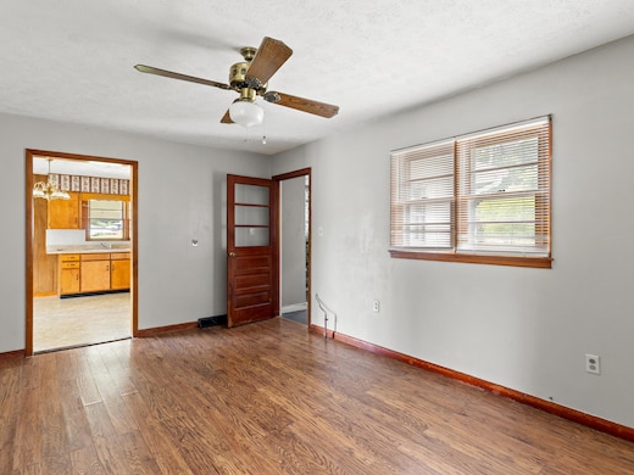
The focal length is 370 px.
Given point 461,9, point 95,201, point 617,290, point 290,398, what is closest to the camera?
point 461,9

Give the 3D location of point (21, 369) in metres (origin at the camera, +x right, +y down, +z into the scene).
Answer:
(-2.75, 1.23, 3.40)

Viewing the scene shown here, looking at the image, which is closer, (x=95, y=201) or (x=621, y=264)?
(x=621, y=264)

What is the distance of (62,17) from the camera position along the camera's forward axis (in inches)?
80.8

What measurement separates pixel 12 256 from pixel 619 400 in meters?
5.29

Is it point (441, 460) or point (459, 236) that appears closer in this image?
point (441, 460)

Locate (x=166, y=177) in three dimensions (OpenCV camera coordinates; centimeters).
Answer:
(-193, -77, 471)

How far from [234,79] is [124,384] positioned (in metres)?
2.60

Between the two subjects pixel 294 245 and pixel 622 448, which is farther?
pixel 294 245

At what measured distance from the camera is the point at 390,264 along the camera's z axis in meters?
3.80

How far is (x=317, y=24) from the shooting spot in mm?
2133

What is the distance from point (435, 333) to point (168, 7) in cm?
316

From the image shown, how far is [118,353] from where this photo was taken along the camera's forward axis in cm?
386

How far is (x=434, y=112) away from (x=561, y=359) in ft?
7.39

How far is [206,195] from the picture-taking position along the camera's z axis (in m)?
5.05

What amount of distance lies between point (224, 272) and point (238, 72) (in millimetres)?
3326

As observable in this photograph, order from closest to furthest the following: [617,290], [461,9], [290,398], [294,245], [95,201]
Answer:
1. [461,9]
2. [617,290]
3. [290,398]
4. [294,245]
5. [95,201]

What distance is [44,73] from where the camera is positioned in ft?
9.10

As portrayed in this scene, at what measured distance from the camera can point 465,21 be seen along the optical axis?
6.86ft

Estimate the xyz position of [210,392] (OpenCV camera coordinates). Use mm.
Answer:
(-850, 1238, 2920)

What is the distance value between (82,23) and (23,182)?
249cm

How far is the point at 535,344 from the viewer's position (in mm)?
2711

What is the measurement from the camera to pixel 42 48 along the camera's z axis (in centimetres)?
239
